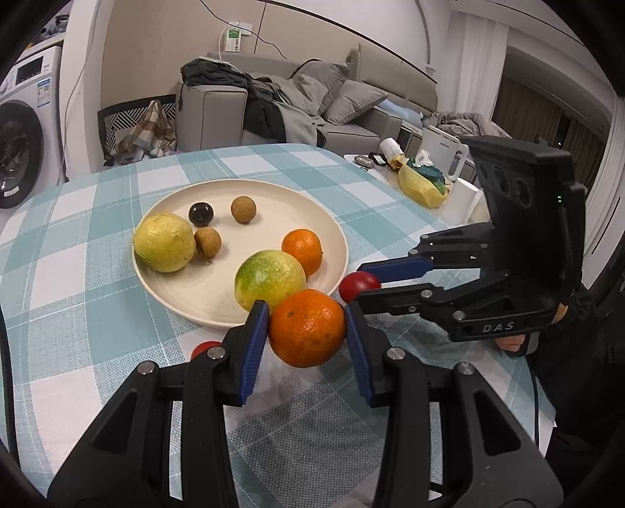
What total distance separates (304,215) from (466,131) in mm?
2188

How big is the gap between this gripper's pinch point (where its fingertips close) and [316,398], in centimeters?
6.6

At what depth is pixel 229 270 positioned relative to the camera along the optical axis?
0.199m

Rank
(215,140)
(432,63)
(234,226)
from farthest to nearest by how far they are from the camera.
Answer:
(432,63) → (215,140) → (234,226)

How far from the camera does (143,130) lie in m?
1.043

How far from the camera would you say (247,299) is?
143 mm

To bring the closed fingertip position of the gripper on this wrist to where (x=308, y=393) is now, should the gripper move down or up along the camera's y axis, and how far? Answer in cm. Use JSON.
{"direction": "down", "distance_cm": 6.3}

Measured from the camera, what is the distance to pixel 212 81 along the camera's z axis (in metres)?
0.758

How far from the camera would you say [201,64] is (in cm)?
72.4

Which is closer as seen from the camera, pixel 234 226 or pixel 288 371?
pixel 288 371

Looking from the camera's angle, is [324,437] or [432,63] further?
[432,63]

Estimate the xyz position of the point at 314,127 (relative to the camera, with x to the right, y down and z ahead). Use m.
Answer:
(0.042, -0.564, 1.062)

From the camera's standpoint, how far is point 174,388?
2.49 inches

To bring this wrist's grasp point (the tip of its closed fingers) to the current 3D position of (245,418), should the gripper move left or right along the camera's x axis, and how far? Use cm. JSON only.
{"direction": "left", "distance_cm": 3.6}

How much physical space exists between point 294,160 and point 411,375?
0.428m

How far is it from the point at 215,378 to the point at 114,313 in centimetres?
13.9

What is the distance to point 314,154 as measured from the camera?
1.631 feet

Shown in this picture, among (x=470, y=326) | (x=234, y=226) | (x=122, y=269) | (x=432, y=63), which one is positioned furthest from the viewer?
(x=432, y=63)

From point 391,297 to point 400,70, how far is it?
2736 mm

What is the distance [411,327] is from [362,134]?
1.406 meters

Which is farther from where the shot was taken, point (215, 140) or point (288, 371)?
point (215, 140)

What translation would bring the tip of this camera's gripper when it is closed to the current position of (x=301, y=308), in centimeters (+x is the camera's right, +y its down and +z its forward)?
(-0.2, -0.4, -1.9)

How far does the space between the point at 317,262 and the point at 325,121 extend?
1370 millimetres

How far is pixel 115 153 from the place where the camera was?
3.482 feet

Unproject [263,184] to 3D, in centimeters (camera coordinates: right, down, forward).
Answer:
(-5.0, -7.4, 28.2)

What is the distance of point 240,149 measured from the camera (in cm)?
44.1

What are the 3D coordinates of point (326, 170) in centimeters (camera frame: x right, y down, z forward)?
(3.9, -13.9, 43.4)
